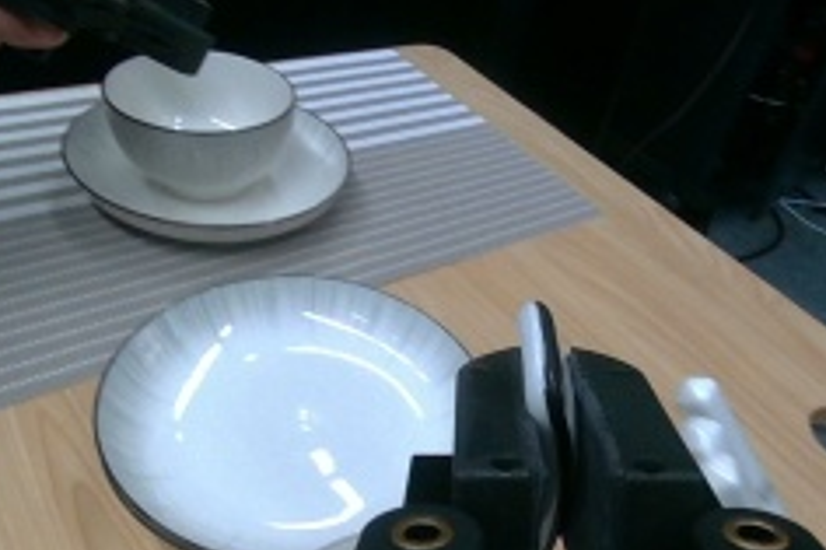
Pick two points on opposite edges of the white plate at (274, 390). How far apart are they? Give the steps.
True size ~ 17.2 cm
Edge pixels: (130, 501), (425, 319)
Size in the image = sqrt((425 - 130)**2 + (501 - 319)**2) = 347 px
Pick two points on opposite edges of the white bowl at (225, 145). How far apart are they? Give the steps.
True size ~ 10.2 cm
Edge pixels: (110, 126), (288, 126)
Size in the image = 288 - 110 = 178 px
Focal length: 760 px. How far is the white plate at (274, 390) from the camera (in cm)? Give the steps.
Distance = focal length * true size / size in the image = 760 * 17.2 / 347 = 37.7 cm
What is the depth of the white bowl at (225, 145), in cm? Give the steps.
Distance = focal length * true size / size in the image = 760 * 10.2 / 178 = 43.6 cm
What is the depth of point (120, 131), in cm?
44.2
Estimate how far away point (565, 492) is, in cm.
9.8
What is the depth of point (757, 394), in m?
0.47
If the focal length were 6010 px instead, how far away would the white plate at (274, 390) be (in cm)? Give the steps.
Distance = focal length * true size / size in the image = 6010 * 17.2 / 347 = 297.9 cm
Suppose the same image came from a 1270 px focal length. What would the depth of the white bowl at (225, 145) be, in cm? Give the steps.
Distance = focal length * true size / size in the image = 1270 * 10.2 / 178 = 72.8 cm
